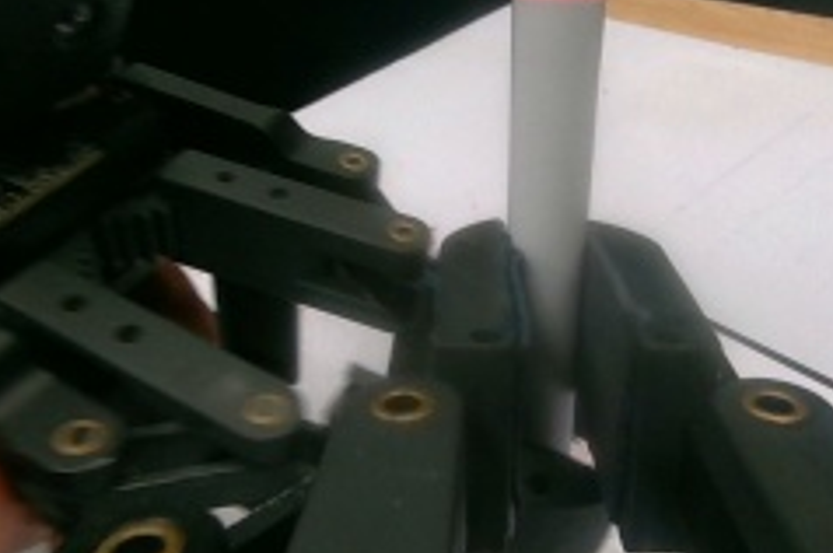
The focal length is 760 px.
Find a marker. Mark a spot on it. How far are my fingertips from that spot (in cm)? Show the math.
Where the fingertips would meet: pixel (541, 309), depth ≈ 11.2 cm
Marker: pixel (558, 8), depth ≈ 8.4 cm
Forward = object depth - fingertip depth = 8.4 - 11.2 = -2.8 cm
Right of the fingertips ≈ 0.0 cm
Down from the fingertips ≈ -3.5 cm
Distance = sqrt(forward^2 + right^2 + down^2) = sqrt((-2.8)^2 + 0.0^2 + (-3.5)^2) = 4.5 cm
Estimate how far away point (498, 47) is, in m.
0.524
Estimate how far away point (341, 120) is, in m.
0.479
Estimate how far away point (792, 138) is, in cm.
36.6
